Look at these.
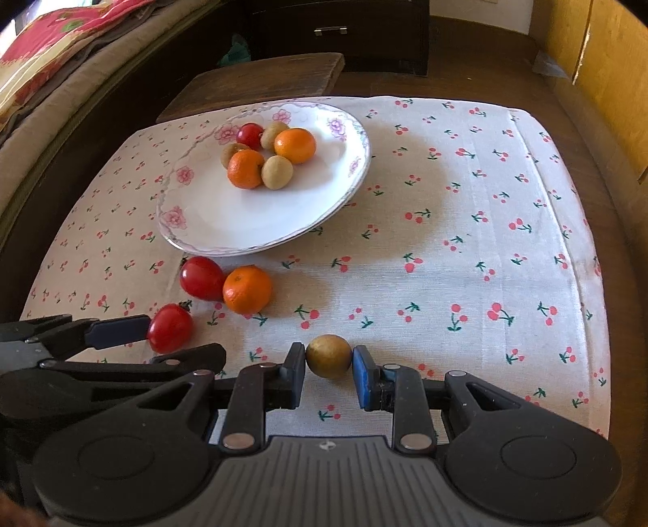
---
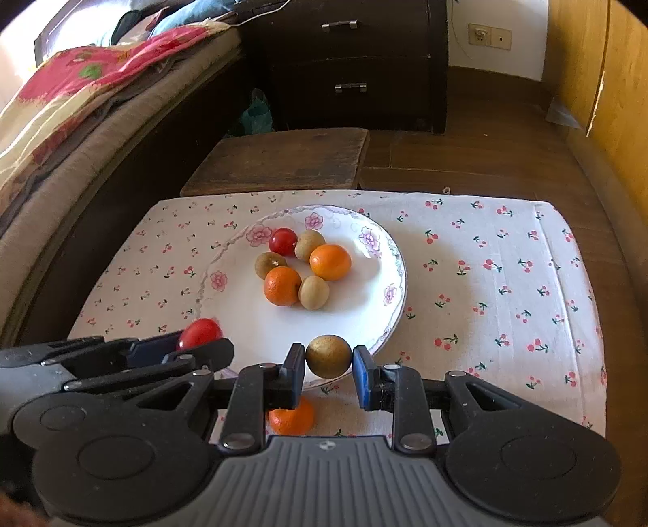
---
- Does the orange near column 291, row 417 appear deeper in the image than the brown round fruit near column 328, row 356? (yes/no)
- Yes
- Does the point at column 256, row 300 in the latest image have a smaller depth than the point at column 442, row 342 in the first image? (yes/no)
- No
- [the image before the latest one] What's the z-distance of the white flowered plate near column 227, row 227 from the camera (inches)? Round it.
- About 9 inches
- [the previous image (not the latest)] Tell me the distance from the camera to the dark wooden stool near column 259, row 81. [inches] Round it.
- About 14 inches
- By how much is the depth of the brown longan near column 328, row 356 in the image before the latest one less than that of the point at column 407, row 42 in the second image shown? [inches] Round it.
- 18 inches
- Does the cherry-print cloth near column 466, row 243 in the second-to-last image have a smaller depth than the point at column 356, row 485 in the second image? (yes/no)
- No
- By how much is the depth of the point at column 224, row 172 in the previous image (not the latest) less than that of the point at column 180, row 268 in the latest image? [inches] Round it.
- 3 inches
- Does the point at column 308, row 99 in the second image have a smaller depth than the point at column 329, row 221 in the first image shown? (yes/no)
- No
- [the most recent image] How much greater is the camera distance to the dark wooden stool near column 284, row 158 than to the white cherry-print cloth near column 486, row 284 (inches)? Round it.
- About 7 inches
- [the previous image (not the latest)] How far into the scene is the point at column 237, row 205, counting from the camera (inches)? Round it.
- About 10 inches
